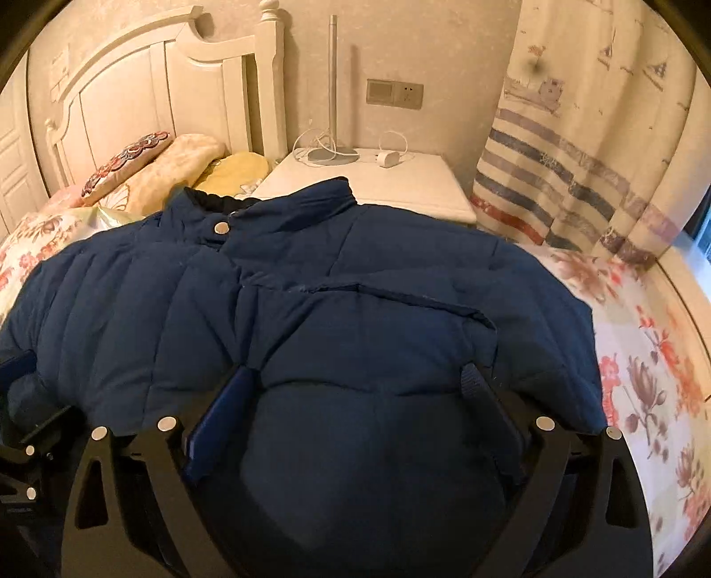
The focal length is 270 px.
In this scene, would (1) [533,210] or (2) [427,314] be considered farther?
(1) [533,210]

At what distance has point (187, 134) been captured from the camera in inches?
27.40

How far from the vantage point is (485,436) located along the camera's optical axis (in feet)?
0.256

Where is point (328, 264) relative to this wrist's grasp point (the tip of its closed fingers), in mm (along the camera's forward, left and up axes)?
(29, 17, 53)

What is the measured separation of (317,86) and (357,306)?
85.9 centimetres

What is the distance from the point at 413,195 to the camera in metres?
0.588

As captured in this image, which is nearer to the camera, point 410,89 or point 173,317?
point 173,317

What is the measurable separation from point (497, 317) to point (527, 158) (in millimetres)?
572

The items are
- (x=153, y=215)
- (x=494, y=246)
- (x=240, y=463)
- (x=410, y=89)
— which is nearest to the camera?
(x=240, y=463)

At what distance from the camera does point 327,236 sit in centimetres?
17.8

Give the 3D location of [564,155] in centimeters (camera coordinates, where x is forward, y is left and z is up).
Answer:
(40.2, -44.1, 29.2)

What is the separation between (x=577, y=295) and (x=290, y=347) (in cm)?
24.2

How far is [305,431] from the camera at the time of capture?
8.6 centimetres

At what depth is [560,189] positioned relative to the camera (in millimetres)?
426

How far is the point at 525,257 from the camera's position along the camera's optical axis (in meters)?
0.171

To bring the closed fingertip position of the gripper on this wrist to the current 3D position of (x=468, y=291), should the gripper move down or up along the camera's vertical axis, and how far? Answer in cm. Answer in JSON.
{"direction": "up", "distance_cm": 3.8}

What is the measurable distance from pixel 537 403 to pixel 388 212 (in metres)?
0.170

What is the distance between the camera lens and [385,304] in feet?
0.391

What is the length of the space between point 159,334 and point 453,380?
0.432 feet

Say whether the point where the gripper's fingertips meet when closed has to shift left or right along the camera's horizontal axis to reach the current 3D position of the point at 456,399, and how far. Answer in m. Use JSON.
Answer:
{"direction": "right", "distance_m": 0.038}

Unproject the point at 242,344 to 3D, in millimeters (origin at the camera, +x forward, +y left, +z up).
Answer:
(109, 49, -22)

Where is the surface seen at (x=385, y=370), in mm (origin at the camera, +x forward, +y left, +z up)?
(101, -11, -29)

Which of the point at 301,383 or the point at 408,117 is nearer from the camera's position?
the point at 301,383

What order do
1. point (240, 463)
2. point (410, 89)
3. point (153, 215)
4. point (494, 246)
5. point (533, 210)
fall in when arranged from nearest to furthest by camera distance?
point (240, 463) → point (494, 246) → point (153, 215) → point (533, 210) → point (410, 89)

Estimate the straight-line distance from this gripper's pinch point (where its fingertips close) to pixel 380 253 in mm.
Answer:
71

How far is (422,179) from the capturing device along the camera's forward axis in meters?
0.651

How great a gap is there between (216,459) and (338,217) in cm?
17.8
